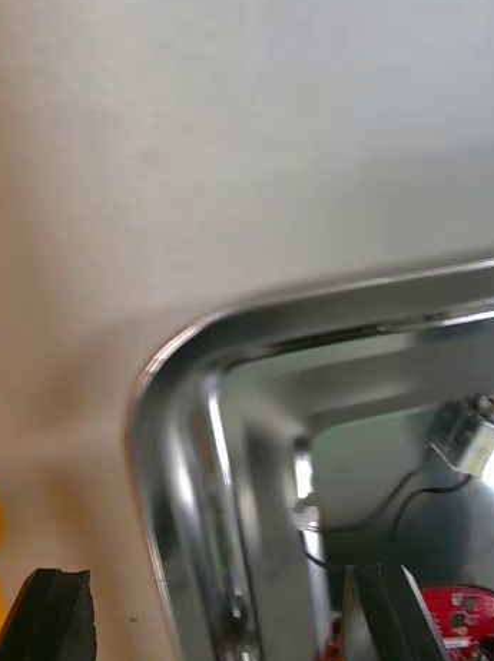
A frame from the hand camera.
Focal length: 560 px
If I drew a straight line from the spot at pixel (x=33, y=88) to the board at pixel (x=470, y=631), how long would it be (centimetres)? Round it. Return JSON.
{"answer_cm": 25}

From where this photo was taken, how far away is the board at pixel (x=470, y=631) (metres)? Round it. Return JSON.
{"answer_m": 0.23}

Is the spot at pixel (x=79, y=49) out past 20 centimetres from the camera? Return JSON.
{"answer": false}

